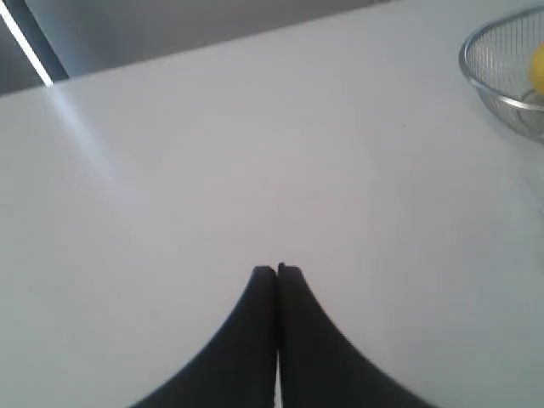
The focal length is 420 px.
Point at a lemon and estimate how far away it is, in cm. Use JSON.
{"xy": [537, 61], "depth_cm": 34.2}
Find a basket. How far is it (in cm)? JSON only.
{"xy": [495, 55], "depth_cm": 40.2}
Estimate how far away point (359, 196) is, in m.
0.339
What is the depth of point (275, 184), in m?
0.375
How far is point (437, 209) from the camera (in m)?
0.313
